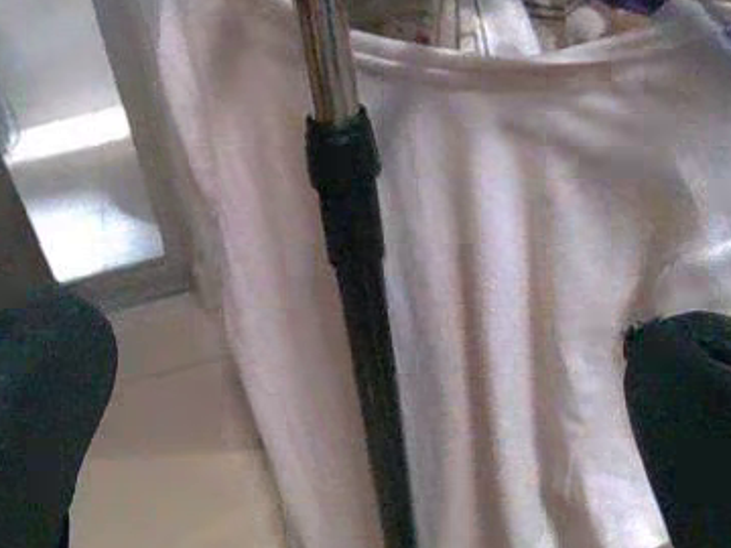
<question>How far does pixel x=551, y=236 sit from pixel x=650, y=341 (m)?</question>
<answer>My estimate is 0.338 m.</answer>
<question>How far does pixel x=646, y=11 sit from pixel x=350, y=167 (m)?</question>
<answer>My estimate is 0.151 m.</answer>
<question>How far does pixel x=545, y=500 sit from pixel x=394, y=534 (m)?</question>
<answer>My estimate is 0.101 m.</answer>
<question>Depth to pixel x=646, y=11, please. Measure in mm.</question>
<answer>Approximately 378 mm.</answer>
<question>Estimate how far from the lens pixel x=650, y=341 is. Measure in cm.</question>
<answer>Around 10.2 cm.</answer>
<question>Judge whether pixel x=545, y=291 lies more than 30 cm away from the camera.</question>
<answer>Yes.</answer>
